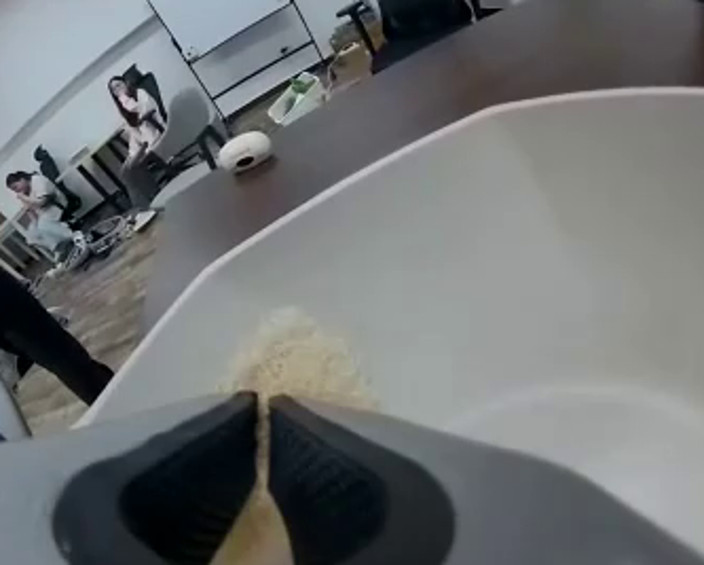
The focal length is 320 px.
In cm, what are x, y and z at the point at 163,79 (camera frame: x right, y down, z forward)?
(-182.3, -208.6, 247.8)

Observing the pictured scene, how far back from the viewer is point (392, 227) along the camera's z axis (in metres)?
0.125

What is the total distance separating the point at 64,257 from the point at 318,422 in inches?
156.21

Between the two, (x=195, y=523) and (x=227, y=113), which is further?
(x=227, y=113)

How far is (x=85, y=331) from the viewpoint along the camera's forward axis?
1705mm

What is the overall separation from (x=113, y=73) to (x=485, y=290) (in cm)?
379.8

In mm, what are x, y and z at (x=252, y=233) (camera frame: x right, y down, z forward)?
(-91, -45, 287)

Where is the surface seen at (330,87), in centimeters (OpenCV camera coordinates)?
(-11.3, -176.2, 264.0)

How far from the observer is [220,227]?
317mm

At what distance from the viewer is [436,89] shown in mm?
335

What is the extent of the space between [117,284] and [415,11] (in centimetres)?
264.8

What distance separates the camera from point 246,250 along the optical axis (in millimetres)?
113

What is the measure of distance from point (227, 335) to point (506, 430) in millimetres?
118

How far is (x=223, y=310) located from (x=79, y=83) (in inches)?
153.16

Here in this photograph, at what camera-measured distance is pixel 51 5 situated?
1500mm

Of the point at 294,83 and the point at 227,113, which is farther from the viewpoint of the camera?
the point at 227,113

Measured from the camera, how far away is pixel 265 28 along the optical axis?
2.603m

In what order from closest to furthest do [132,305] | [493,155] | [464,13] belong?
[493,155]
[464,13]
[132,305]

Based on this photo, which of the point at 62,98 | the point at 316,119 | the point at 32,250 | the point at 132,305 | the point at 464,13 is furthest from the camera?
the point at 32,250

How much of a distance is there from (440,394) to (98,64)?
12.687 feet

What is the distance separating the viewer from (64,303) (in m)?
2.085

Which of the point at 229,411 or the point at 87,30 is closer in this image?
the point at 229,411

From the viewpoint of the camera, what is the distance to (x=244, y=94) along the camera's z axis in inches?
115.42
